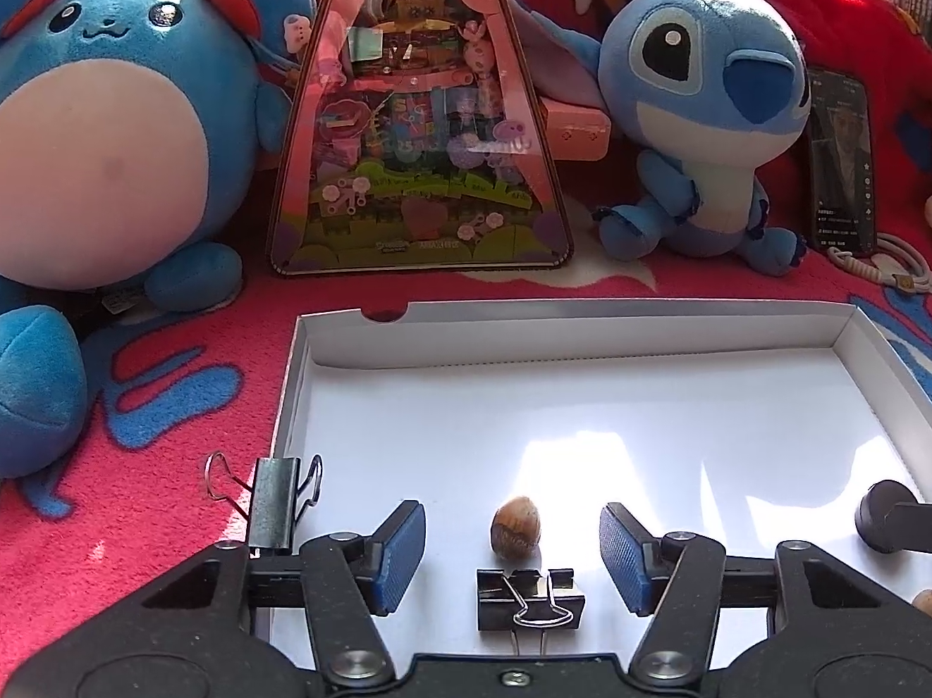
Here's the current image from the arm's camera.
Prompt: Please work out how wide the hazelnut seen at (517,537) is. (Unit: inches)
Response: 0.7

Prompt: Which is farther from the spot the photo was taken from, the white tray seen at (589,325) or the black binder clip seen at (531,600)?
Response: white tray

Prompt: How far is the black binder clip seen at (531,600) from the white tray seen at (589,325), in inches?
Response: 5.1

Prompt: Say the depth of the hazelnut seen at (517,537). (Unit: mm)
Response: 169

